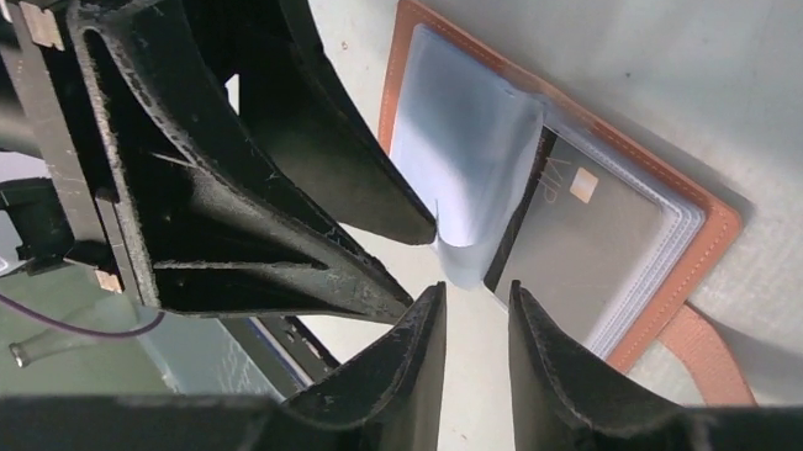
Moving straight along its axis, the tool tip reaches the level of the card holder at (707, 219) after 29 mm.
I need to move sideways to line up with the card holder at (707, 219), and the move is 73 mm right.
